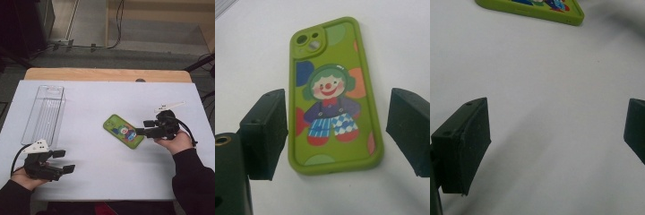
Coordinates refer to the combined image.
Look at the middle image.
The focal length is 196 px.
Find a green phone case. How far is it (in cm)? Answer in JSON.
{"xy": [334, 96], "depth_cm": 17.0}
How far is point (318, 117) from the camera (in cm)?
16.5
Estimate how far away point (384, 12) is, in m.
0.204
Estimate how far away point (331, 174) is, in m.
0.153
